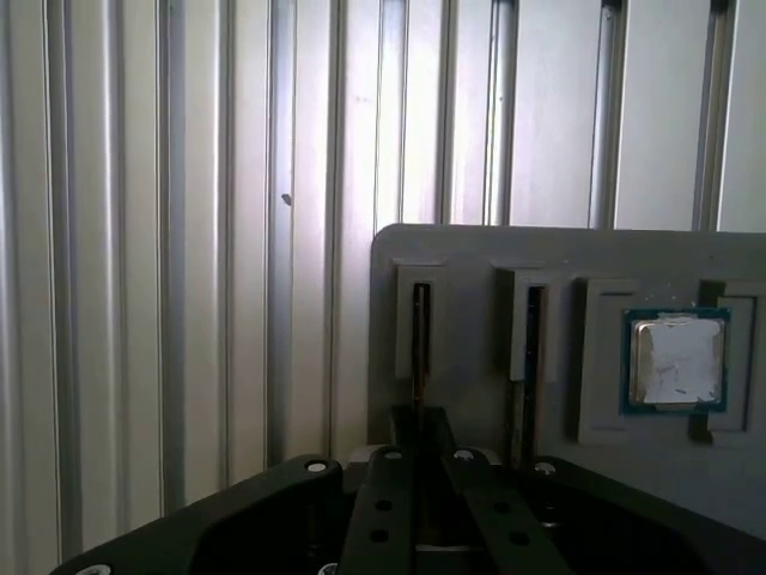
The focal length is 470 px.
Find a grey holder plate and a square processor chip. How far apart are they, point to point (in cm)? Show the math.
Grey holder plate: at (703, 461), depth: about 17.3 cm
Square processor chip: at (674, 352), depth: about 15.7 cm
Difference in the image plane: about 4.7 cm
Depth difference = 17.3 - 15.7 = 1.6 cm
Total distance = sqrt(difference in the image plane^2 + depth difference^2) = sqrt(4.7^2 + 1.6^2) = 5.0 cm
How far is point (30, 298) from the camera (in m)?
0.172
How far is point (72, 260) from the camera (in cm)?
17.1
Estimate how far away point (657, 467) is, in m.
0.173
